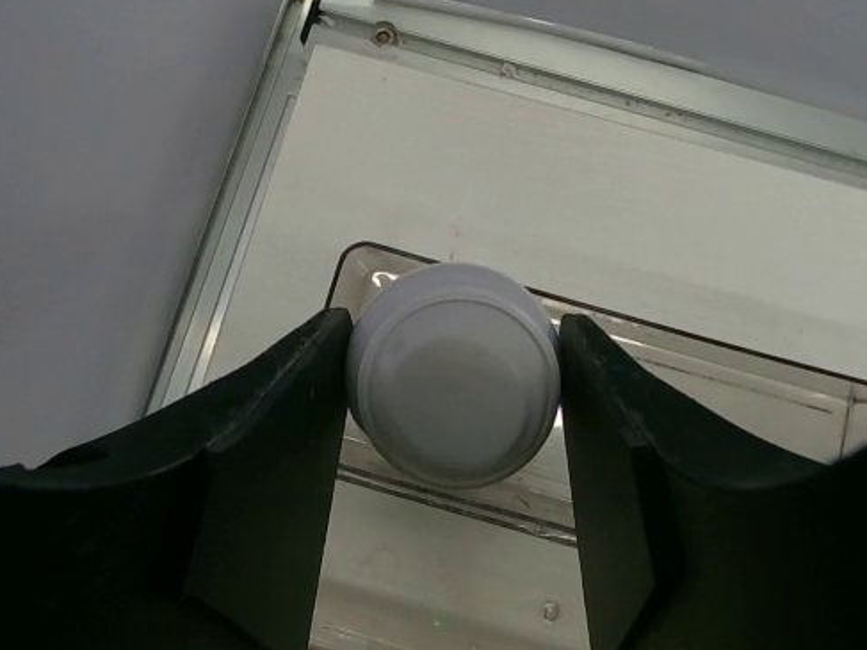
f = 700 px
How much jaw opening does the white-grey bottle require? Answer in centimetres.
3.6 centimetres
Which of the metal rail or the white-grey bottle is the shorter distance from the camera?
the white-grey bottle
